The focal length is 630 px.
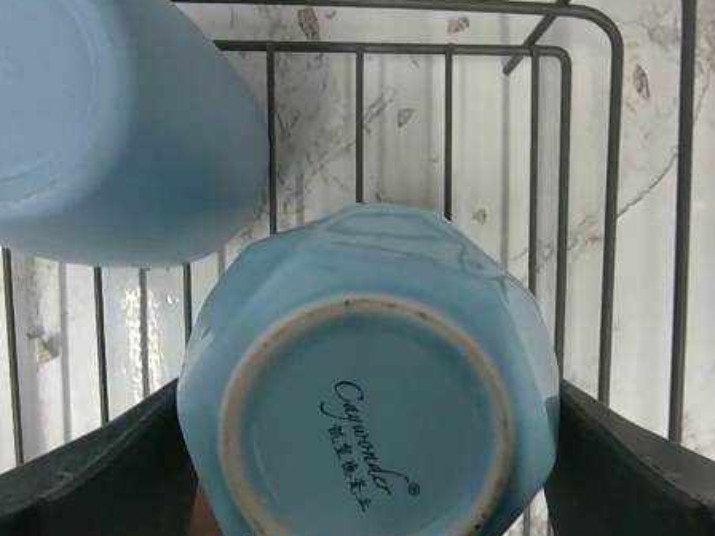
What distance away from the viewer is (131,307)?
0.239 meters

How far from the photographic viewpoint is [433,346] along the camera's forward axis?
0.097 m

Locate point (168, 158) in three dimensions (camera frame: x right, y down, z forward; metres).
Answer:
(-0.038, -0.022, 0.127)

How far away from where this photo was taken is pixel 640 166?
24.1cm

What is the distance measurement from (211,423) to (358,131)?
0.520 feet

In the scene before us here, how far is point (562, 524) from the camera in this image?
0.116 metres

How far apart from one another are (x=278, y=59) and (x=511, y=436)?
18.1cm

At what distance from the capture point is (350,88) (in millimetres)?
238

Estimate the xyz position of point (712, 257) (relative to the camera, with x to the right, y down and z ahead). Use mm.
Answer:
(141, -4, 242)

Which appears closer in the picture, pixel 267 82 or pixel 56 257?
pixel 56 257

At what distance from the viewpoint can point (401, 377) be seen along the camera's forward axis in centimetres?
9.8

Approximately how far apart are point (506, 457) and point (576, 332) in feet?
0.512

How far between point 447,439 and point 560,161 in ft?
0.552

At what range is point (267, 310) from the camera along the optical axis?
9.8cm

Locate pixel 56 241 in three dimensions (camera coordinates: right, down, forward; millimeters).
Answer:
(-59, -5, 125)

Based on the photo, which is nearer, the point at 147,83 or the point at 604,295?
the point at 147,83

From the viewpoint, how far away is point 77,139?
11.0 cm

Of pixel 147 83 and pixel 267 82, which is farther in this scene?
pixel 267 82

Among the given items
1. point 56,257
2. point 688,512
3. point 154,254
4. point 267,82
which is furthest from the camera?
point 267,82

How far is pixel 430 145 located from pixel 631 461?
0.554 ft

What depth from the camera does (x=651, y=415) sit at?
9.60 inches

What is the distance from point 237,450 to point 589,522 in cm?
6.0

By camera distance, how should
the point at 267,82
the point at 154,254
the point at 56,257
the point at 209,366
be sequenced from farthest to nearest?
the point at 267,82
the point at 154,254
the point at 56,257
the point at 209,366
